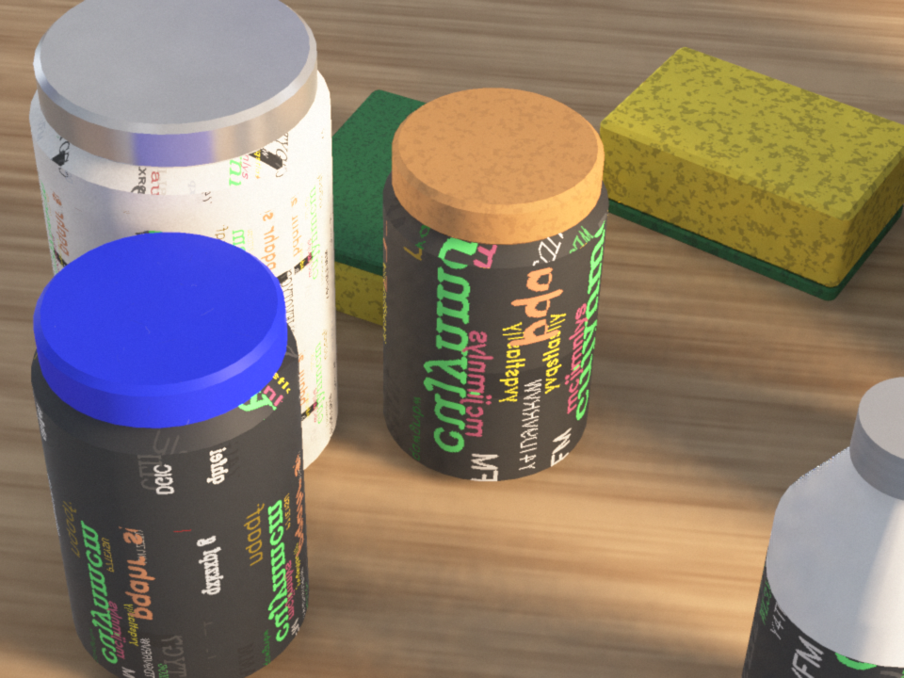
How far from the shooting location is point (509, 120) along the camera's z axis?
0.566 meters

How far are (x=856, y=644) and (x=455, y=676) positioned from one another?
143mm

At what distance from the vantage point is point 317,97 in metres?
0.541

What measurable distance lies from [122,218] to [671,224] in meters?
0.261

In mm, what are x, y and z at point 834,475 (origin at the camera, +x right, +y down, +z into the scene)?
(94, 34, 453)

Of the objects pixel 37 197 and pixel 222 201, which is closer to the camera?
pixel 222 201

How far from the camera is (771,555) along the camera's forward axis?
46.7 cm

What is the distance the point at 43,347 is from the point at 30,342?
0.190 meters

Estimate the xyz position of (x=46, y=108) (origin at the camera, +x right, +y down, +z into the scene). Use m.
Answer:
(-0.115, -0.065, 0.518)

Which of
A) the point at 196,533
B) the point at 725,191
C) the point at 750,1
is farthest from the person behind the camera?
the point at 750,1

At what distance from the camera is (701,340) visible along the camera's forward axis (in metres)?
0.667

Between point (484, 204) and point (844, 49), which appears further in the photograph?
point (844, 49)

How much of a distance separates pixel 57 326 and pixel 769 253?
0.306 meters

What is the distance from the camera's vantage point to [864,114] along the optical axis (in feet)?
2.317

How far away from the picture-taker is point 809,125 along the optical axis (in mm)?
700

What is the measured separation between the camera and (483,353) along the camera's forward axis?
0.566m

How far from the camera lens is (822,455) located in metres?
0.625

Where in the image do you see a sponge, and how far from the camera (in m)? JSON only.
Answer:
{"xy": [754, 170], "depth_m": 0.677}
